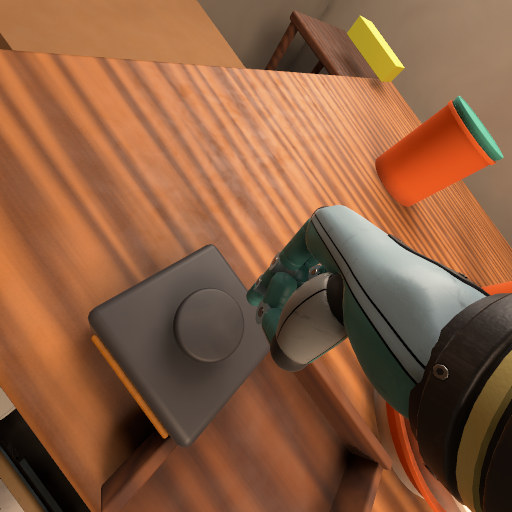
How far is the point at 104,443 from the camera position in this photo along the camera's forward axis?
0.722ft

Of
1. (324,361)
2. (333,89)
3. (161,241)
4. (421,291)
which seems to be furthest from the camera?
(333,89)

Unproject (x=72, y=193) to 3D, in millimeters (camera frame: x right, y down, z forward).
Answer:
(-224, -76, 286)

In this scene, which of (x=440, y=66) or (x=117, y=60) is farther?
(x=440, y=66)

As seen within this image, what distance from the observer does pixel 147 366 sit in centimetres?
20.5

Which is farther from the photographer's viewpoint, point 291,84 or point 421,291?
point 291,84

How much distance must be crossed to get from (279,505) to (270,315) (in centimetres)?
28.3

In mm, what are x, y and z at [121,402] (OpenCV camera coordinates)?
(-136, 149, 237)

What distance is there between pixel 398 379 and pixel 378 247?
47 mm

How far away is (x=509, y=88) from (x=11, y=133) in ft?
7.340

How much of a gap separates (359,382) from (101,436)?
1.261ft

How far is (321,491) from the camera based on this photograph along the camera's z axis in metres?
0.302

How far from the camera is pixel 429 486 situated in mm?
330

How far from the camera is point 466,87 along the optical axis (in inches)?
57.72

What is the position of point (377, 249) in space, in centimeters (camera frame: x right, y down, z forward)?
(4.7, -0.3, 9.0)

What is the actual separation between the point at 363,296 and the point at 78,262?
299mm

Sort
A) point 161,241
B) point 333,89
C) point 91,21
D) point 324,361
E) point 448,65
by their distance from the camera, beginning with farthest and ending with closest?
point 448,65 → point 333,89 → point 91,21 → point 324,361 → point 161,241

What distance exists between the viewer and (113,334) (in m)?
0.201

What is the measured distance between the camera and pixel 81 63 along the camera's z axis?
36.1 cm

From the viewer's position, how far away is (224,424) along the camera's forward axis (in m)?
0.273

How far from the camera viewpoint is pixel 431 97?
158.4 cm

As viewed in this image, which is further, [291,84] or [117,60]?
[291,84]

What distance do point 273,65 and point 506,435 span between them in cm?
172.0
